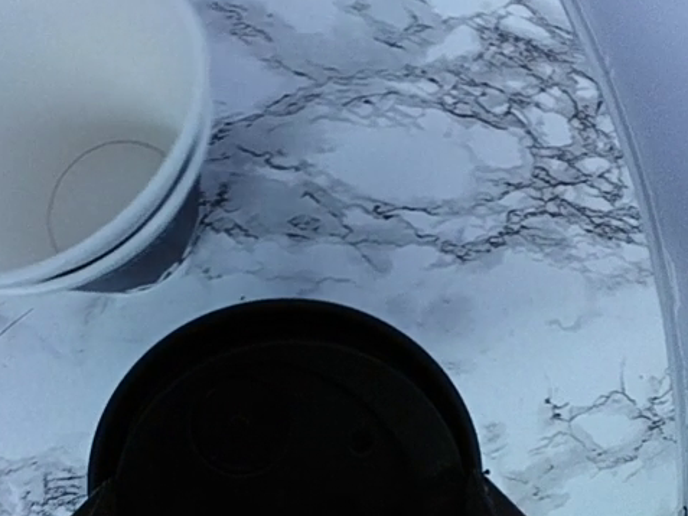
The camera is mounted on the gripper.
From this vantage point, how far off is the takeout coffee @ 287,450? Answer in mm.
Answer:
88
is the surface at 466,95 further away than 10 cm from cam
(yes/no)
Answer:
yes
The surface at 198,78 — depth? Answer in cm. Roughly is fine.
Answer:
9
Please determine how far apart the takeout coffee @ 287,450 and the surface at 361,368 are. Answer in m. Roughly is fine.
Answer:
0.02
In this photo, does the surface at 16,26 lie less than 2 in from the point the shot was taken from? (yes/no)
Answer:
no
